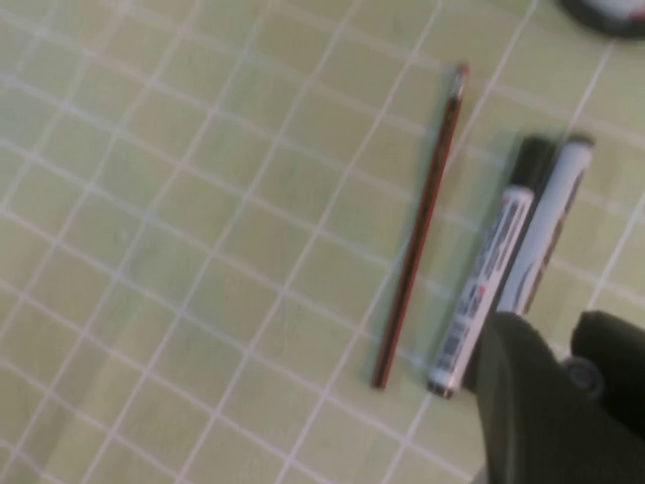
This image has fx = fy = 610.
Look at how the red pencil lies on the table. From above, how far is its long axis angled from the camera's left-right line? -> 74 deg.
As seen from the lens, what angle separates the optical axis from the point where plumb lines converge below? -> 17 deg.
